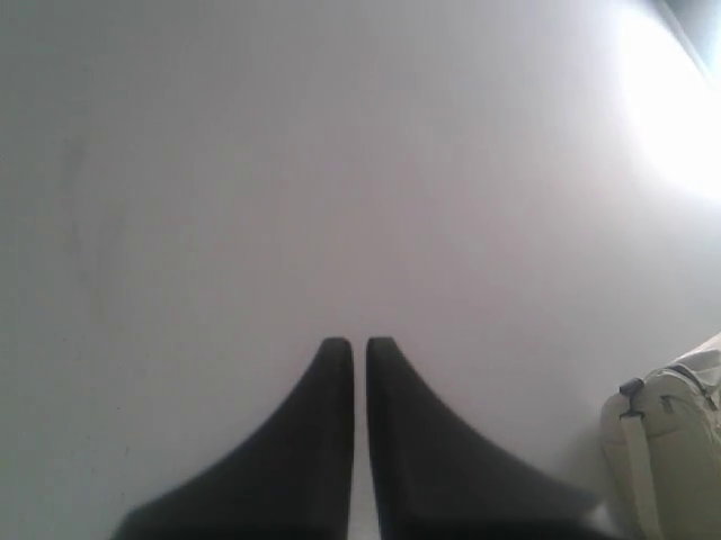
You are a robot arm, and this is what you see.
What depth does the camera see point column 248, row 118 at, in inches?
35.4 inches.
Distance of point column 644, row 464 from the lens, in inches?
40.6 inches from the camera.
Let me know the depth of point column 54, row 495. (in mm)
Around 588 millimeters.
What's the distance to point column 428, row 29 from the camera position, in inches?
It's about 49.9 inches away.
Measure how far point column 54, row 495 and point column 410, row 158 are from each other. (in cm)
Approximately 78.1 centimeters.
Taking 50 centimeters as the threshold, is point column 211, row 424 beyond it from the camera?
yep
